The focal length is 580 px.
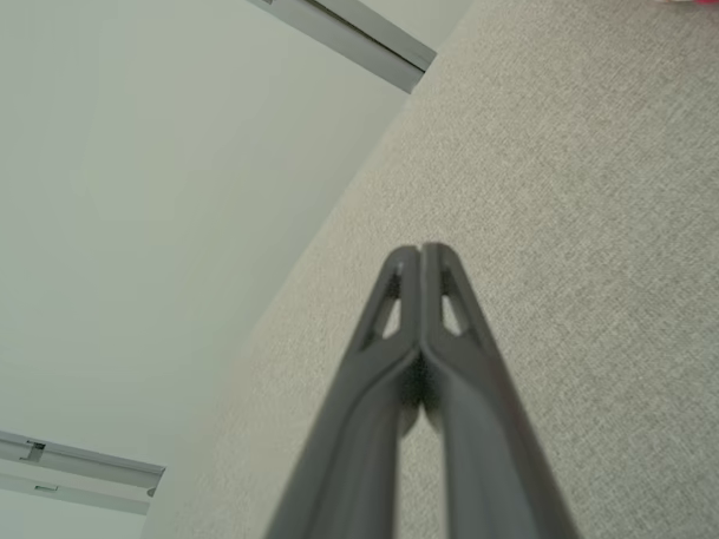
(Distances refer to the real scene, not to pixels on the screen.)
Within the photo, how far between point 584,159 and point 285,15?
1.998 feet

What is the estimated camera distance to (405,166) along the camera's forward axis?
0.40m

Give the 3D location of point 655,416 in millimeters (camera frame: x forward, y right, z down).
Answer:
(179, 92, 46)

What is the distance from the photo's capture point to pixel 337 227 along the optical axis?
473mm

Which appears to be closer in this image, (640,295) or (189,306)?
(640,295)

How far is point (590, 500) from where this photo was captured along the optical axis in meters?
0.19

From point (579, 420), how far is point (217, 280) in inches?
33.54

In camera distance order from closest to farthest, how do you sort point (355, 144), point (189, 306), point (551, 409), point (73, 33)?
1. point (551, 409)
2. point (73, 33)
3. point (355, 144)
4. point (189, 306)

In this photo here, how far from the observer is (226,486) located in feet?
1.51

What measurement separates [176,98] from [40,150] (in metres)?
0.20

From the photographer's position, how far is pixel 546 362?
22.1cm

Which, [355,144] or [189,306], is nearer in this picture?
[355,144]

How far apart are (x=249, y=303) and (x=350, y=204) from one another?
1.970 ft

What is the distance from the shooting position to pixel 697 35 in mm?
207

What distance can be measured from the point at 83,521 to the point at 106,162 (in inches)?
26.21

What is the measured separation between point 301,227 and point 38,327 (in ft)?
1.57

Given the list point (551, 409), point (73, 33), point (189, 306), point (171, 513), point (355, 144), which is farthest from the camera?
point (189, 306)

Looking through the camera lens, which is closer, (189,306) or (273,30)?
(273,30)

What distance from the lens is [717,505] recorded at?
0.520ft

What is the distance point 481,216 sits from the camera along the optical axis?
0.949ft

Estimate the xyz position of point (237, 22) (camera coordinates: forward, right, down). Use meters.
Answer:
(0.739, -0.158, -0.320)

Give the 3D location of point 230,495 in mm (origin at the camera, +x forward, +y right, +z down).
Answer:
(443, -92, 164)

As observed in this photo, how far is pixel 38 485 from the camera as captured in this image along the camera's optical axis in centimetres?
112.5
